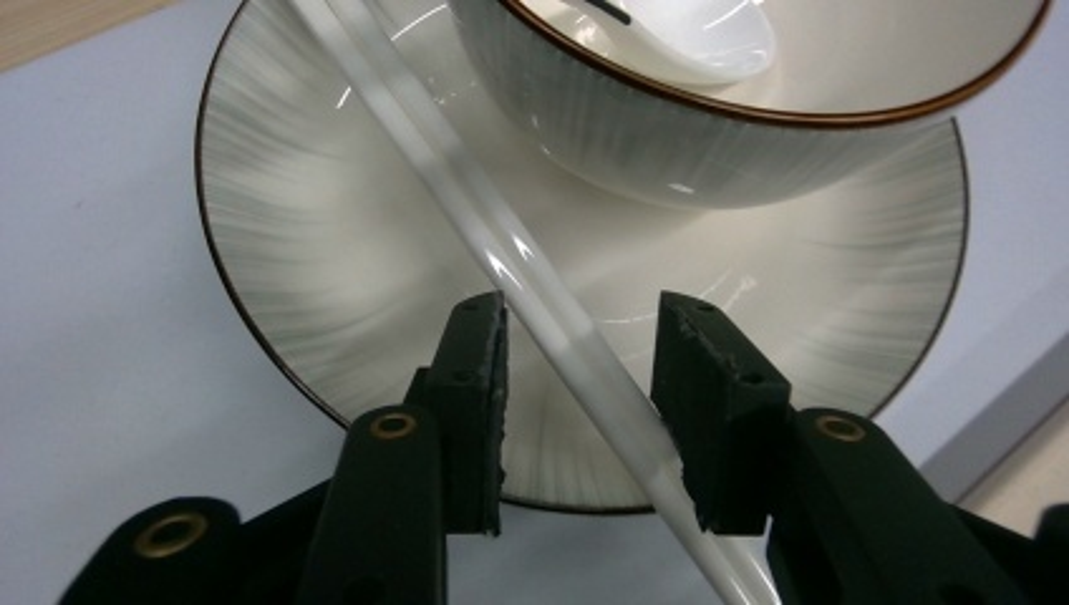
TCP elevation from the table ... 3.1 cm
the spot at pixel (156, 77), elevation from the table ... 0.0 cm
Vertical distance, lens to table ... 14.1 cm
